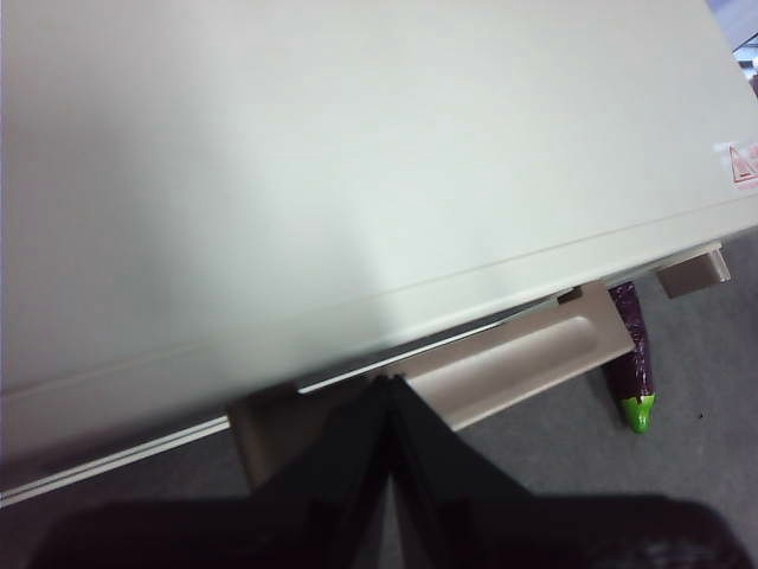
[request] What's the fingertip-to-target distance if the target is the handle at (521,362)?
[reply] 5.5 cm
